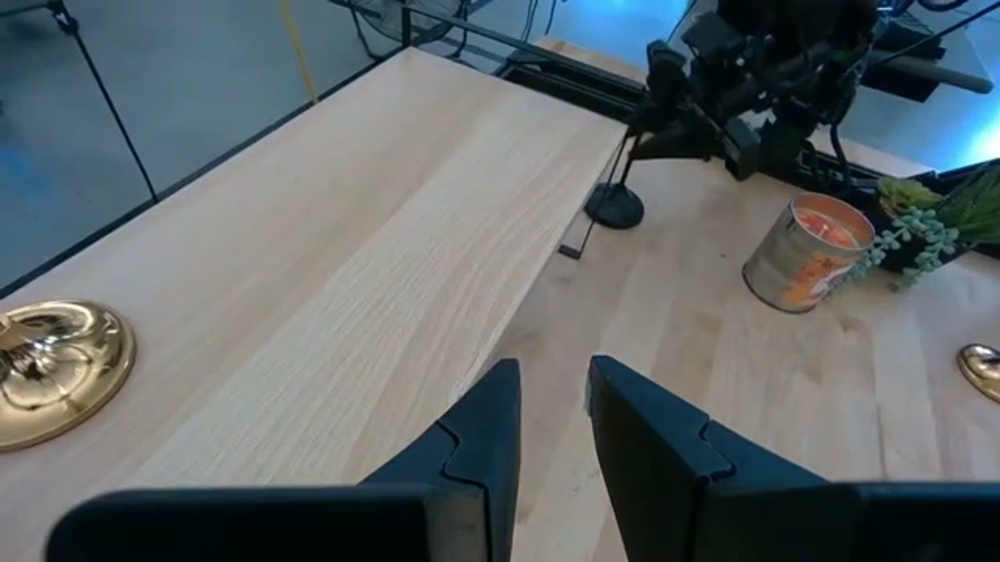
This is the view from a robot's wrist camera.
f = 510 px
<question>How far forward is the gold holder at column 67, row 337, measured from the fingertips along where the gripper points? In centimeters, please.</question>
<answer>Around 8.4cm.</answer>
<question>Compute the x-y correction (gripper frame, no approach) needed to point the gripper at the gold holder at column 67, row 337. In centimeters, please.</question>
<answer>18.5cm to the left, 3.2cm down.</answer>
